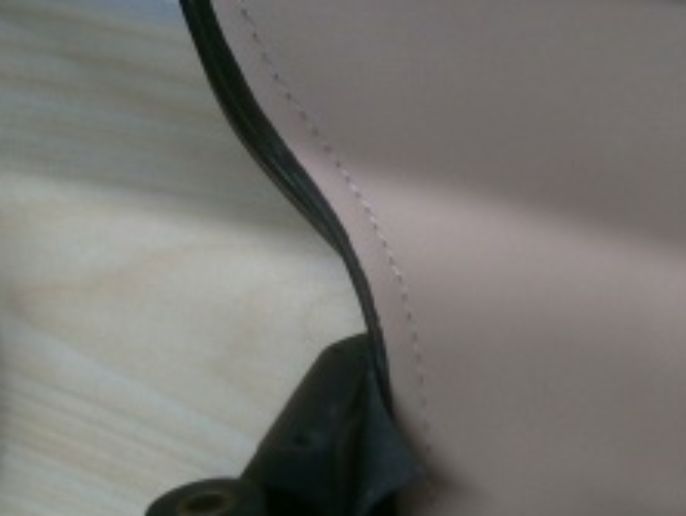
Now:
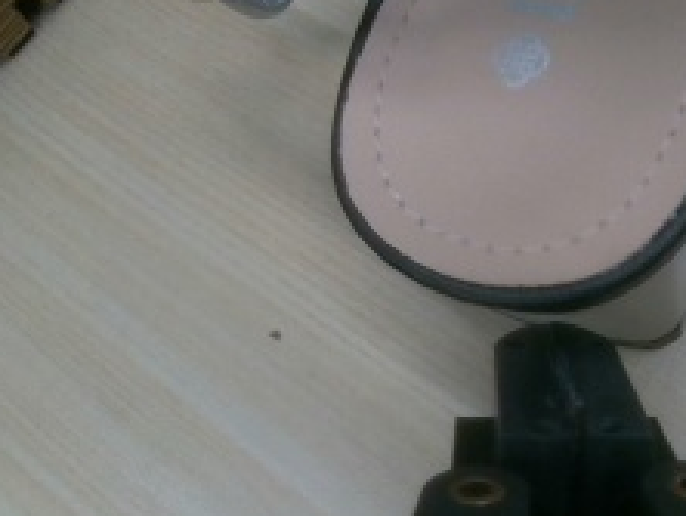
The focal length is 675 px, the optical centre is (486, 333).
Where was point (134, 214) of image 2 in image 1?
out of view
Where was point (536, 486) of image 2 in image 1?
on the gripper
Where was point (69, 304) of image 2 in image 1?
out of view
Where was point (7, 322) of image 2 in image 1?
out of view
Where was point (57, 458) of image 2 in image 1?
out of view
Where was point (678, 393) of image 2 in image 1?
out of view
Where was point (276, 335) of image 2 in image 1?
out of view
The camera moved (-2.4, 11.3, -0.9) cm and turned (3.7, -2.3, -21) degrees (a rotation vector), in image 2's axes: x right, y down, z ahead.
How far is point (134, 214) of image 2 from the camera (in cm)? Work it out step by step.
In image 1: out of view, so can't triangulate
Depth ≈ 15.8 cm
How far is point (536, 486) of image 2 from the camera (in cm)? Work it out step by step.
In image 1: it moves with the camera, so can't triangulate
Depth ≈ 7.7 cm
